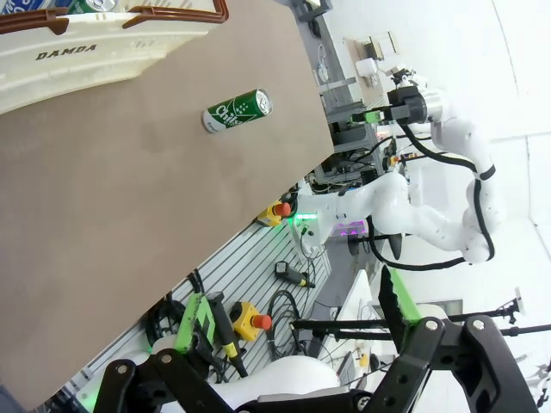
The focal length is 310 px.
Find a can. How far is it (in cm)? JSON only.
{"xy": [253, 105], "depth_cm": 52.0}
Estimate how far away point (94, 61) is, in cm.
28.6
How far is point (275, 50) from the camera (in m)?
0.857
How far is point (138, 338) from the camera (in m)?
0.536
